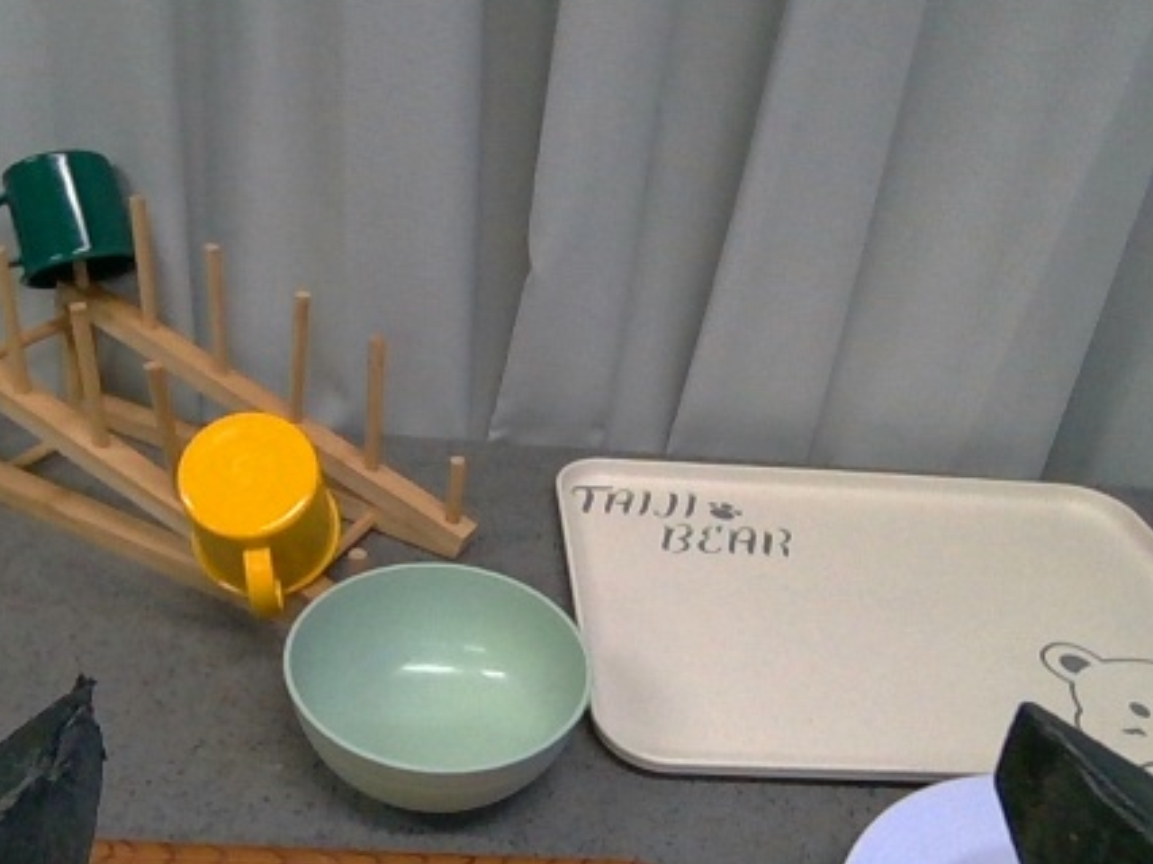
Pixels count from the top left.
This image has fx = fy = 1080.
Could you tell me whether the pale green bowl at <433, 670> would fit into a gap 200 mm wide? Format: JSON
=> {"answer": true}
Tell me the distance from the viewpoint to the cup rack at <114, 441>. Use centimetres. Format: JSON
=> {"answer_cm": 60}
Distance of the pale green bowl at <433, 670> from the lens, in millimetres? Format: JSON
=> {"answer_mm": 532}
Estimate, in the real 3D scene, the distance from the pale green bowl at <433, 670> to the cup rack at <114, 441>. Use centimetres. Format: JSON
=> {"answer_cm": 22}
